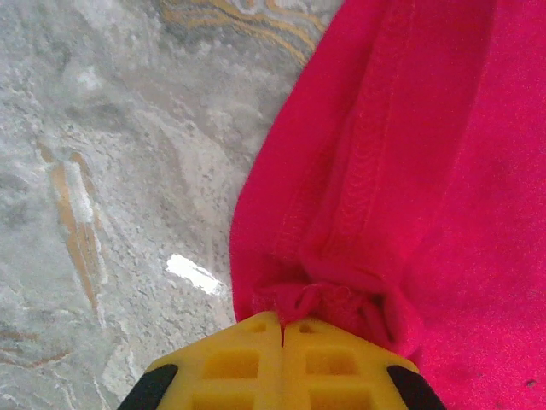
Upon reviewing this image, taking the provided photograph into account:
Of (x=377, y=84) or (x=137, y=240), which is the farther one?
(x=137, y=240)

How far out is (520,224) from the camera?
0.087 meters

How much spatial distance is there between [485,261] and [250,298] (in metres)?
0.066

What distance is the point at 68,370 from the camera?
12.1cm

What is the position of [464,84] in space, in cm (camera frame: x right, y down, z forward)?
(4.5, -2.9, 8.0)

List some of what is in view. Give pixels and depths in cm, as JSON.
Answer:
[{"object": "stitched hem", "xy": [367, 170], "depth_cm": 8.5}]

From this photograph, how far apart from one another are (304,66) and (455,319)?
3.19 inches

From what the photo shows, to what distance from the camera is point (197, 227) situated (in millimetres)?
102

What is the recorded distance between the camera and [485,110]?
81 mm

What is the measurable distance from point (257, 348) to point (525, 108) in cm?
8.5

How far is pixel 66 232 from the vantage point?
106mm

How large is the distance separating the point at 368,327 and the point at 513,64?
72 millimetres

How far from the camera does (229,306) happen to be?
108 millimetres

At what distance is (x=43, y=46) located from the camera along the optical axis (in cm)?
9.2

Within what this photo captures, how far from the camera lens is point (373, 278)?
0.285 feet

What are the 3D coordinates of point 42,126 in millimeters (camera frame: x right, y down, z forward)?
(-69, -23, 98)

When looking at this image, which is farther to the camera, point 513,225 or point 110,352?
point 110,352
